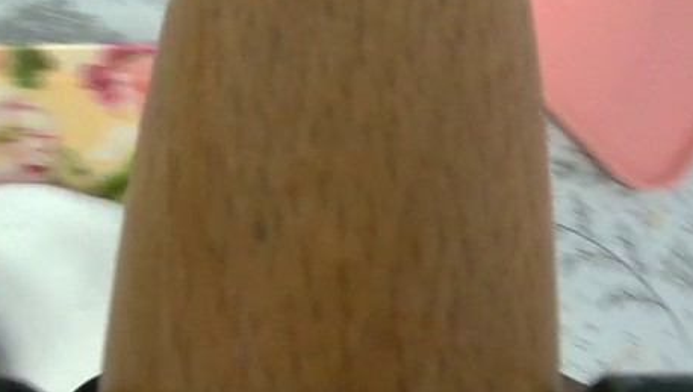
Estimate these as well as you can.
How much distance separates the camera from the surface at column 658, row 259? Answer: Somewhere near 37.2 centimetres.
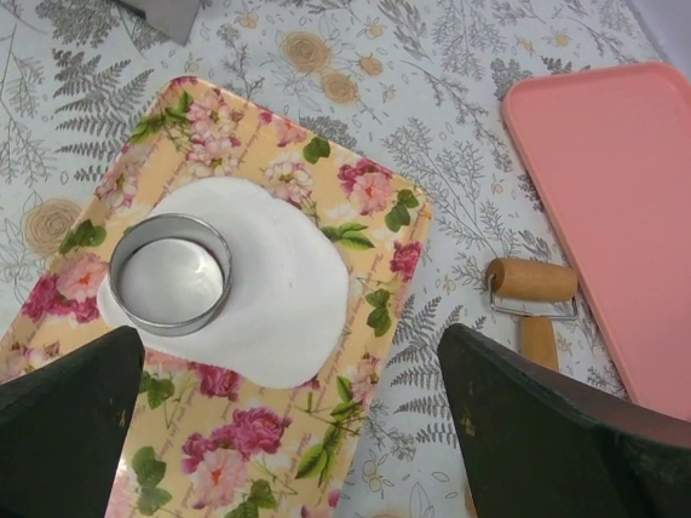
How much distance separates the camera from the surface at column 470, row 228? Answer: Somewhere near 42.0 centimetres.
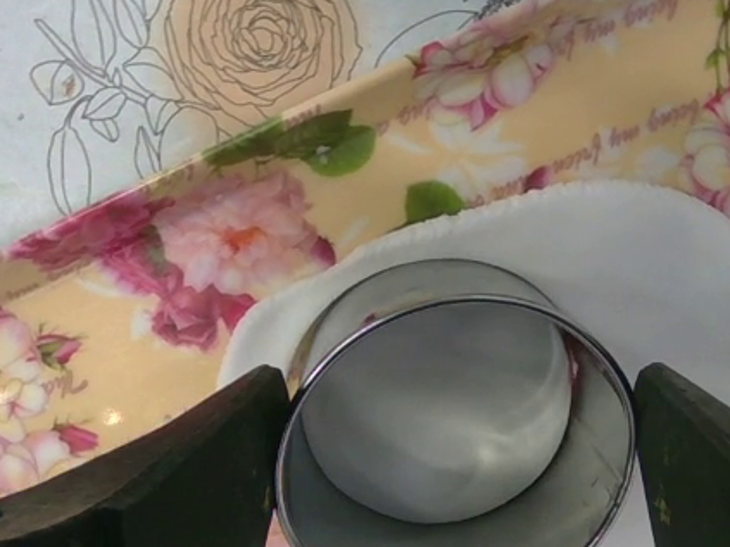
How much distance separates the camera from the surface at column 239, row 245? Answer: Somewhere near 16.6 centimetres.
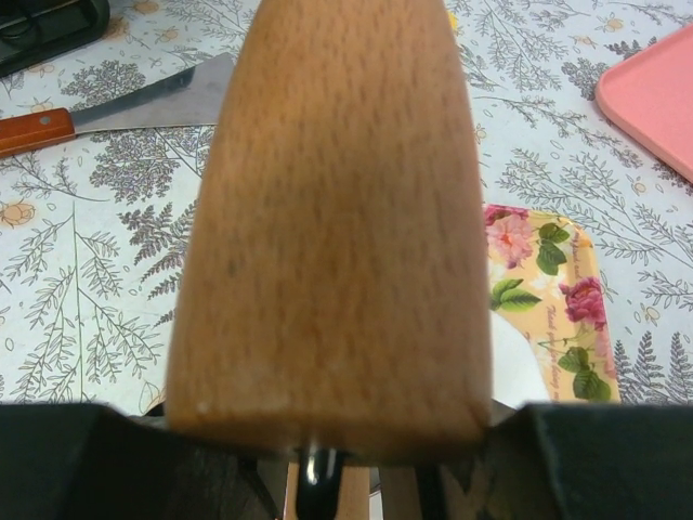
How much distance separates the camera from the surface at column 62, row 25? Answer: Somewhere near 35.3 centimetres.
